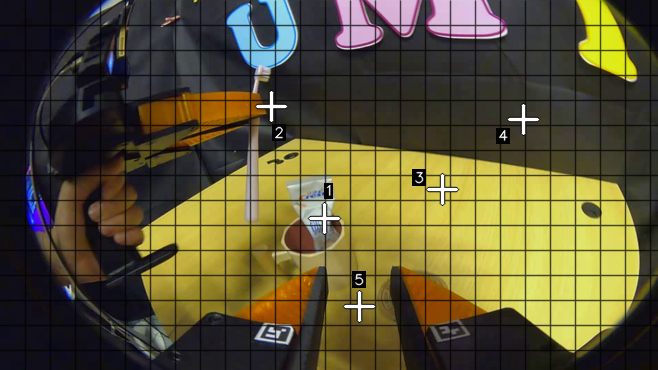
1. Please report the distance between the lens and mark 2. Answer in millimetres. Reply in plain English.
As far as I can tell, mark 2 is 729 millimeters from the camera.
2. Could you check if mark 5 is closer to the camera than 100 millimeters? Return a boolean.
False
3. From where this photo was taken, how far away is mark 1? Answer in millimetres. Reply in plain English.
The z-distance from the camera to mark 1 is 253 millimeters.
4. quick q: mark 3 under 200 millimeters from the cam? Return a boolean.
False
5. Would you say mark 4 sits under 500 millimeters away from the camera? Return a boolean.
True
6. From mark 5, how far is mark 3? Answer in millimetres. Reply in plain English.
Going straight from mark 5 to mark 3 covers 281 millimeters.
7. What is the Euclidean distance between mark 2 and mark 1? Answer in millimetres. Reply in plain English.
From mark 2 to mark 1 it is 629 millimeters.
